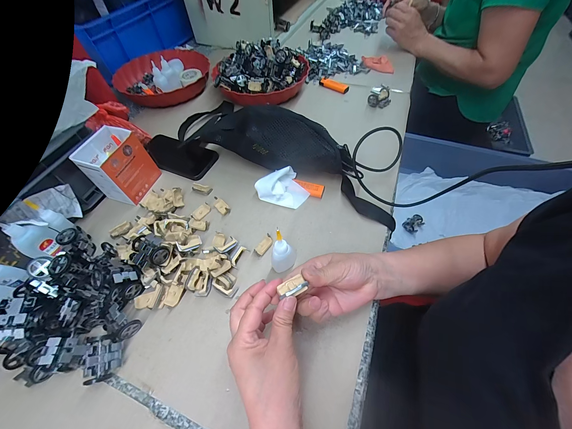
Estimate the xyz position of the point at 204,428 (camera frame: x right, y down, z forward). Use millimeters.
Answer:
(-88, 230, 258)

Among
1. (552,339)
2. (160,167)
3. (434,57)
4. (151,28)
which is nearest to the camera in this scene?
(552,339)

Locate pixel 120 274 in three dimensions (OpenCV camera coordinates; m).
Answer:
(-0.215, 0.078, 0.311)

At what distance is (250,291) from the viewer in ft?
0.889

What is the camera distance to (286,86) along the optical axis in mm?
570

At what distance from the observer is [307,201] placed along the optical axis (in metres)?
0.423

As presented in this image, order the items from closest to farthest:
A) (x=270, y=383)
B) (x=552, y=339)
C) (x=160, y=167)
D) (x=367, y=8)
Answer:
(x=552, y=339)
(x=270, y=383)
(x=160, y=167)
(x=367, y=8)

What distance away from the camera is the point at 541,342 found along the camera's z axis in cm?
15.1

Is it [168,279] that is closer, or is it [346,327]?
[346,327]

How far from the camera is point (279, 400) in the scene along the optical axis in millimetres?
193

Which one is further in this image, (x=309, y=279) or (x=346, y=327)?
(x=346, y=327)

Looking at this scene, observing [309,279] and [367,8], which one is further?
[367,8]

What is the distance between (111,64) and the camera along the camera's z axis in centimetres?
67.0

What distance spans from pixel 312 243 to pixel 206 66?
617 mm

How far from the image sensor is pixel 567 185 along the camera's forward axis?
64.4 centimetres

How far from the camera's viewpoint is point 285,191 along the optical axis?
425mm

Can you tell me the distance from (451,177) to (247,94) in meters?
0.661

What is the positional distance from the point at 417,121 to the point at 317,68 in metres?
0.362

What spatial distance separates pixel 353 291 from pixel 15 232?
0.465 m

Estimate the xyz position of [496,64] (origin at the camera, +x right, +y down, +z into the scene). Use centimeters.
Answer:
(52.6, -37.4, 60.0)

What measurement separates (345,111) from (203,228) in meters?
0.457

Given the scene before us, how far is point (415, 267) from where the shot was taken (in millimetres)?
314

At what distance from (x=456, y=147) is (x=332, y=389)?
0.738 metres
